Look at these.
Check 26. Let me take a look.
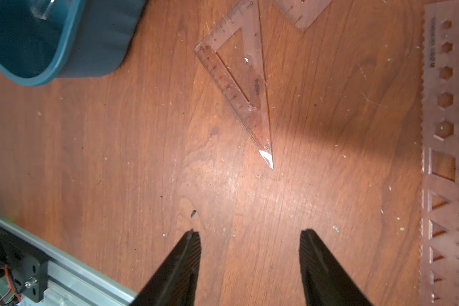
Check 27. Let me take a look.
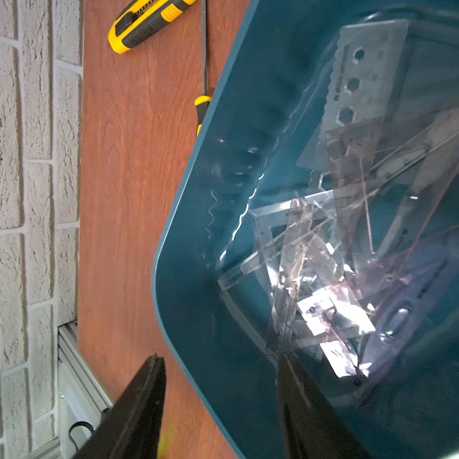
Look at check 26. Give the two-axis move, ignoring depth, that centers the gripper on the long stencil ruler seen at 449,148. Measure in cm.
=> 13.4 cm right, 1.1 cm up
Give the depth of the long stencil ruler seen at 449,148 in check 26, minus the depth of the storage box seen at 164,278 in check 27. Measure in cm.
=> -5.2 cm
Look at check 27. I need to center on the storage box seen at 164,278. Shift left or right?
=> left
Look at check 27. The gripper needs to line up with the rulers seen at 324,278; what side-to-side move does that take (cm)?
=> 6.4 cm right
